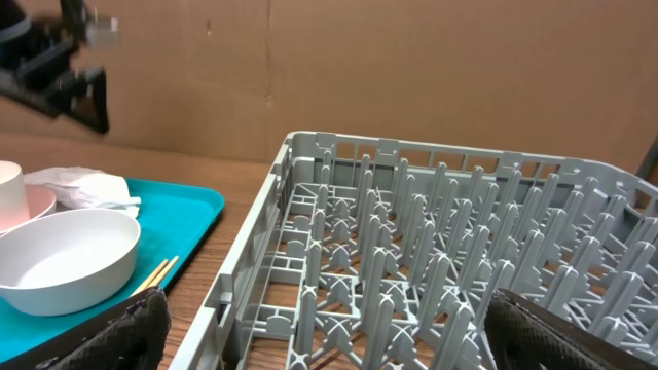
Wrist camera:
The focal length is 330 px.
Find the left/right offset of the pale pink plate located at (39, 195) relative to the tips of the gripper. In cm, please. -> left 32.5
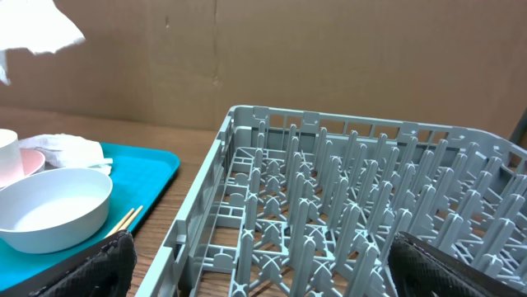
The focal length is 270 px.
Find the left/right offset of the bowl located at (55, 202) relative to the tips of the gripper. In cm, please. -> left 27.0
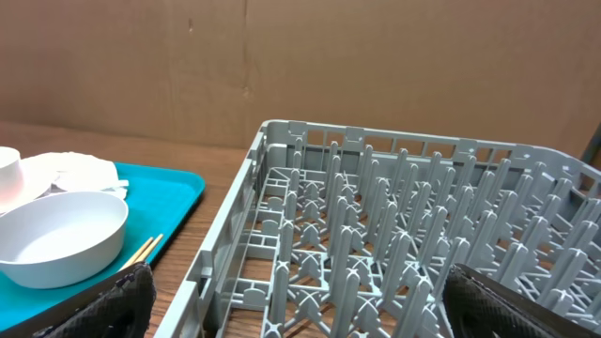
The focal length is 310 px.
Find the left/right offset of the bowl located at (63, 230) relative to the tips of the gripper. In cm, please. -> left 27.0
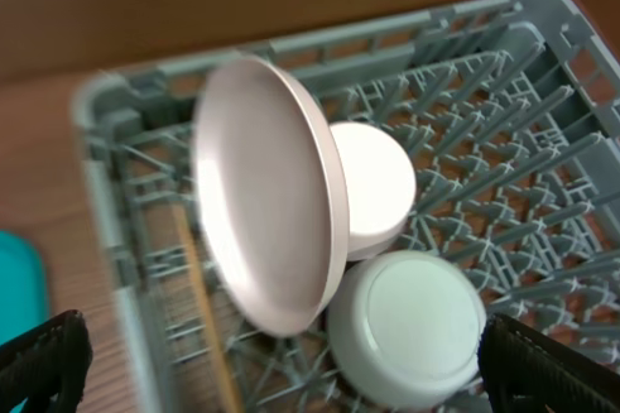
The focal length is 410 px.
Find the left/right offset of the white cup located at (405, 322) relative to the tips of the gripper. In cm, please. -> right 8.3
